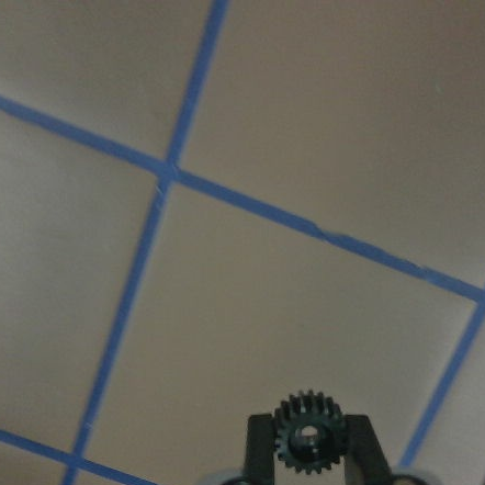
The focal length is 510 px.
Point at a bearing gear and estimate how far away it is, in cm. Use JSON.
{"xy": [308, 421], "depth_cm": 14.5}
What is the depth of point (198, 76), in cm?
33.1
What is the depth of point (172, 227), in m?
0.35
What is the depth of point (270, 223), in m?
0.35
